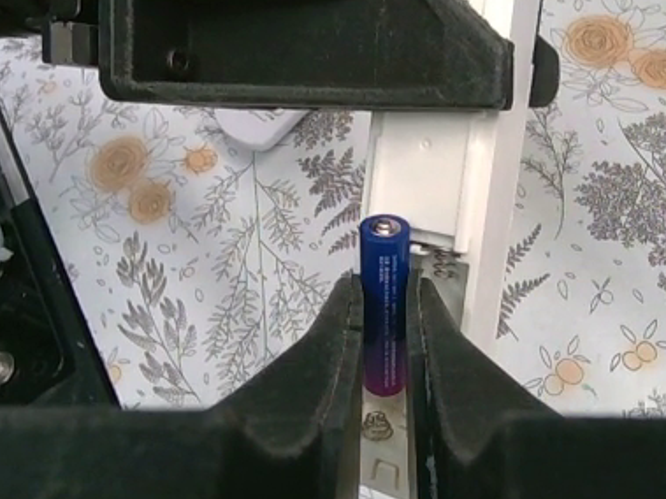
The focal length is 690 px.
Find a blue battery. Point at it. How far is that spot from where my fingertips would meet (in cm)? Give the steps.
Where the fingertips would meet: at (387, 295), depth ≈ 14.9 cm
Blue battery: at (383, 234), depth ≈ 13.8 cm
Ahead = object depth - fingertip depth = 13.8 - 14.9 = -1.1 cm
Right of the fingertips ≈ -0.1 cm
Down from the fingertips ≈ -1.3 cm
Total distance = √(ahead² + right² + down²) = √((-1.1)² + (-0.1)² + (-1.3)²) = 1.7 cm
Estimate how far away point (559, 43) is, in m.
0.41
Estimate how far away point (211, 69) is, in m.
0.15
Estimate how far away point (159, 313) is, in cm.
37.8
